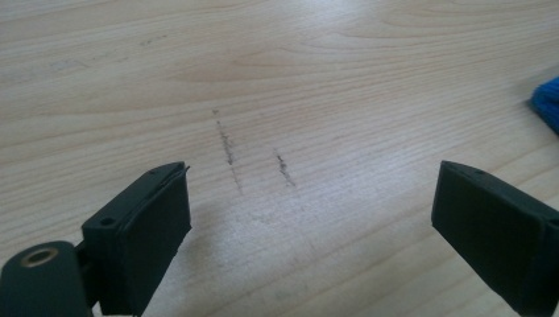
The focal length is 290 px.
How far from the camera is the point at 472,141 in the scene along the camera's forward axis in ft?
0.458

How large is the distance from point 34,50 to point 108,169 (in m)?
0.082

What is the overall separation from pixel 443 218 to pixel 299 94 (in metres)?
0.085

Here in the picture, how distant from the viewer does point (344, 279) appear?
11.0 centimetres

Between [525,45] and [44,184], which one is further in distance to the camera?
[525,45]

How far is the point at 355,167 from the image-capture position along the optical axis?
13.0cm

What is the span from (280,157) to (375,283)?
6.4 centimetres

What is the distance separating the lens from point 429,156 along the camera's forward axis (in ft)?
0.442

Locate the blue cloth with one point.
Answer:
[547,101]

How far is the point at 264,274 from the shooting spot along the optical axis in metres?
0.109

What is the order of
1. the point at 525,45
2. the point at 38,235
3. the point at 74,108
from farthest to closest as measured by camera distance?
the point at 525,45 → the point at 74,108 → the point at 38,235

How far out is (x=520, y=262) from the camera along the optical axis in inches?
2.55

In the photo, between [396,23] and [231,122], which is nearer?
[231,122]

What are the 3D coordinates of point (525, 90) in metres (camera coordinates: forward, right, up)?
(0.155, 0.134, 0.037)

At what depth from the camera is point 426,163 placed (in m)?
0.133

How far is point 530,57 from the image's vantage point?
0.166 meters

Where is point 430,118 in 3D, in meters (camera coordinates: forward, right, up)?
(0.144, 0.076, 0.020)

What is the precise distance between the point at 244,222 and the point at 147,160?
0.167 ft
